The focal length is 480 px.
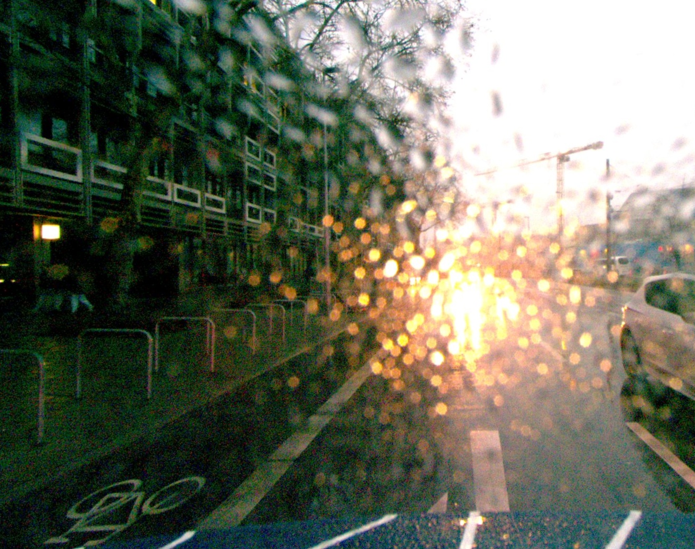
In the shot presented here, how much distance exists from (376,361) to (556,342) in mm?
3828

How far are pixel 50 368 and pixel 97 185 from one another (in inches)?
452

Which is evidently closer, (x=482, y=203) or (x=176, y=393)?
(x=176, y=393)

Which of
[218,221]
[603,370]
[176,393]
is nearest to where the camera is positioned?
[603,370]

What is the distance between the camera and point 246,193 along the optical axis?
31127mm

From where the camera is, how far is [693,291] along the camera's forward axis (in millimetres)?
4311

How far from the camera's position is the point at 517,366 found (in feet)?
24.5

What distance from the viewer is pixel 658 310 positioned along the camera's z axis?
4.83 metres

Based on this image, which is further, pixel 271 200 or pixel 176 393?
pixel 271 200

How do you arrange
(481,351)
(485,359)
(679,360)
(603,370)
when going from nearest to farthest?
(679,360) < (603,370) < (485,359) < (481,351)

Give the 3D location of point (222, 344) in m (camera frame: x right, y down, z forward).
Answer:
(-2.61, 1.61, 12.11)

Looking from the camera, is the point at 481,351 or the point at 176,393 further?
the point at 481,351

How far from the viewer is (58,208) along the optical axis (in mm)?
19505

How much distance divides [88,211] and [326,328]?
380 inches

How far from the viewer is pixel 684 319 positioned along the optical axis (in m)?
4.21

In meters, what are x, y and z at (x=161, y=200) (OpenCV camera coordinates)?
(-7.33, -3.12, 23.05)

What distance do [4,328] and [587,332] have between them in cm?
1524

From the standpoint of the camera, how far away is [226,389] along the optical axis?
763 cm

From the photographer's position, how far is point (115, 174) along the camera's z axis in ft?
74.6

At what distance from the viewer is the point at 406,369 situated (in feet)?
26.7

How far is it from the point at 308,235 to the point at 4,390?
34.6m

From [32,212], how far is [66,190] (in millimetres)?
1648

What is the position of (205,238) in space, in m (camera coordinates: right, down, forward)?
(-6.44, -1.78, 26.28)
